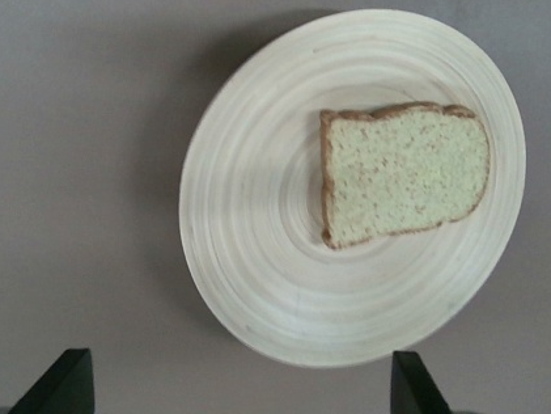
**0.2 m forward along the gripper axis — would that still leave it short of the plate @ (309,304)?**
yep

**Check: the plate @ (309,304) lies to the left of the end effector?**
nope

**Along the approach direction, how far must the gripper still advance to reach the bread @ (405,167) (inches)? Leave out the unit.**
10.4

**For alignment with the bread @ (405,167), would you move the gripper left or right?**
right

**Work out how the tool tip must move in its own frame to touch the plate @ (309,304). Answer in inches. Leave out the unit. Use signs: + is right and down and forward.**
1.6, 2.6, 11.1

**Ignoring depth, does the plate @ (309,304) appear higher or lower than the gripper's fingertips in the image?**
higher

